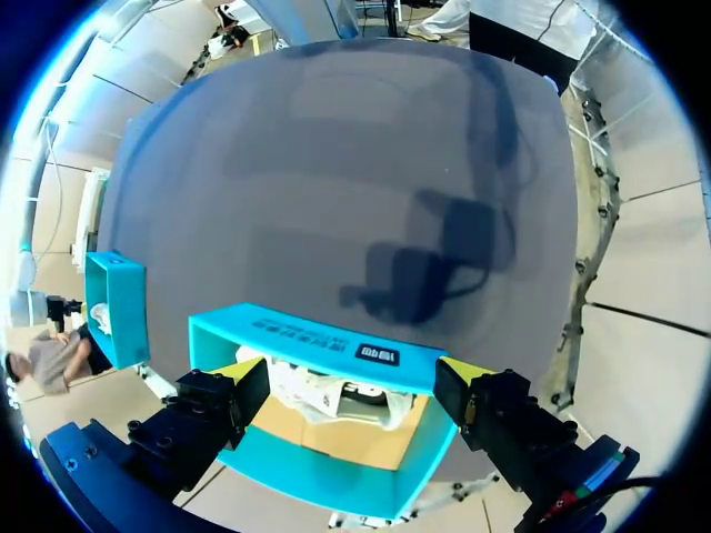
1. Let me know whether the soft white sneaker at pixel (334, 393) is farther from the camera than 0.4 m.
no
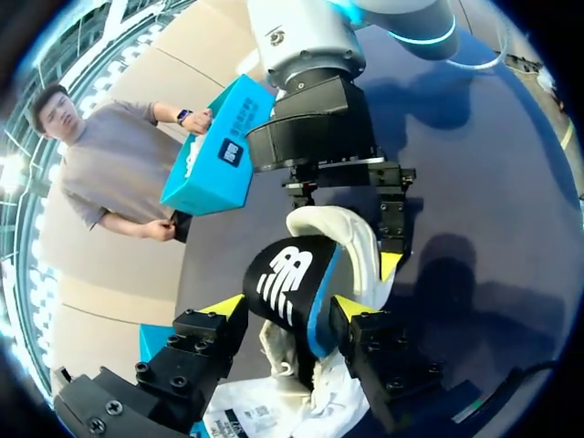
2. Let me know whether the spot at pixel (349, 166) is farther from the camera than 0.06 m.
yes
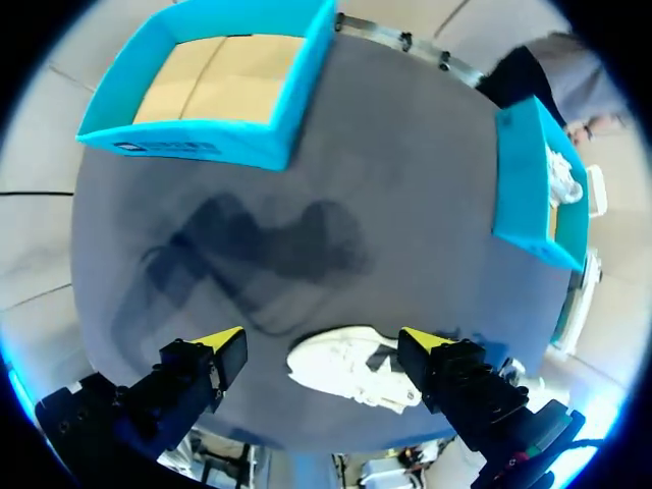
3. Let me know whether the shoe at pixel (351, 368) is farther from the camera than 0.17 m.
yes
